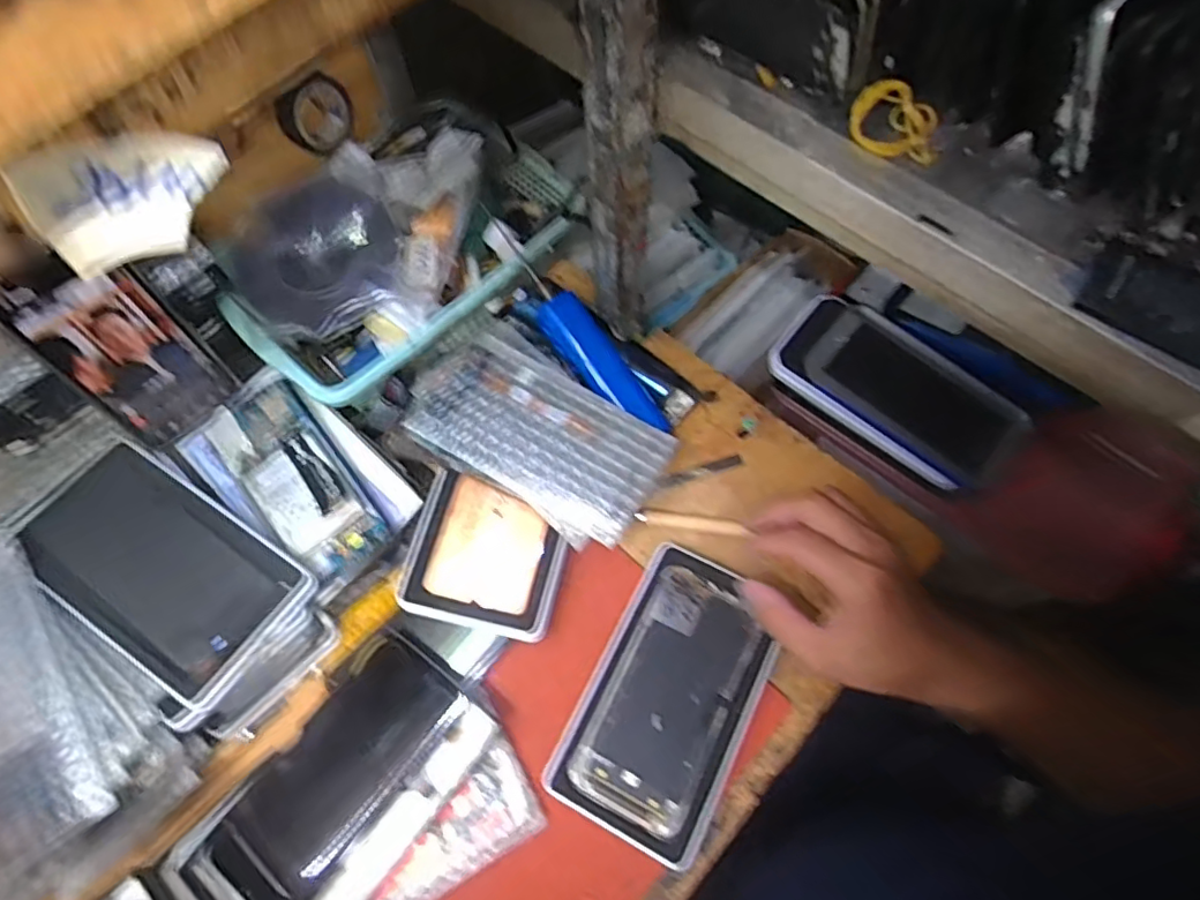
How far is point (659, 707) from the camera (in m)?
0.43
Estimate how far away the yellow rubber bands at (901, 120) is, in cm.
32.6
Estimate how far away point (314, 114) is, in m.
0.51
